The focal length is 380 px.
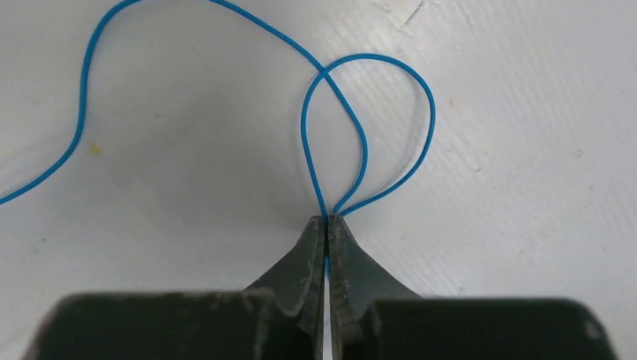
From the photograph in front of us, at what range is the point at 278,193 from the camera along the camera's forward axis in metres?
0.148

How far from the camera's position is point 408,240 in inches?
6.29

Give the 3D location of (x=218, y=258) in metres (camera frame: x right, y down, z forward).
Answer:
(-0.040, 0.031, 0.155)

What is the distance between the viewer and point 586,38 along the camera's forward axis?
0.139 meters

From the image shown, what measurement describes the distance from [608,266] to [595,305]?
22 mm

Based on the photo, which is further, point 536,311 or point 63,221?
point 63,221

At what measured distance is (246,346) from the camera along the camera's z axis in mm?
31

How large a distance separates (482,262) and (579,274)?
5.1cm

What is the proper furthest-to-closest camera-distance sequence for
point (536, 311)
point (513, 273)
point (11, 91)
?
point (513, 273)
point (11, 91)
point (536, 311)

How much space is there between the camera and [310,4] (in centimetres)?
12.8

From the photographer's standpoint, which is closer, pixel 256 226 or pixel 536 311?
pixel 536 311

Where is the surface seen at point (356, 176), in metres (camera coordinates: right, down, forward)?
(0.015, -0.002, 0.149)

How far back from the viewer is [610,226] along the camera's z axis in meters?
0.166

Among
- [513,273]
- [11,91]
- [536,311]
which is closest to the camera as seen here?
[536,311]

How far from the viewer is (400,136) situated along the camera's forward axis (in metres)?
0.145

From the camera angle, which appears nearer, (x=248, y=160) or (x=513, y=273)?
(x=248, y=160)

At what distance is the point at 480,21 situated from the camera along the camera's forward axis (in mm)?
134

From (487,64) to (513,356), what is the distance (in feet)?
0.435

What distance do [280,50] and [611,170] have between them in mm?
147

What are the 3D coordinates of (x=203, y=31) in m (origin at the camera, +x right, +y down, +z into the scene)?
(-0.039, -0.050, 0.128)

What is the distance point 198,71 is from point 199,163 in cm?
3.3

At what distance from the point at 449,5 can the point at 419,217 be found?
0.266 ft

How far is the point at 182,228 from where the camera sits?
15.0 centimetres
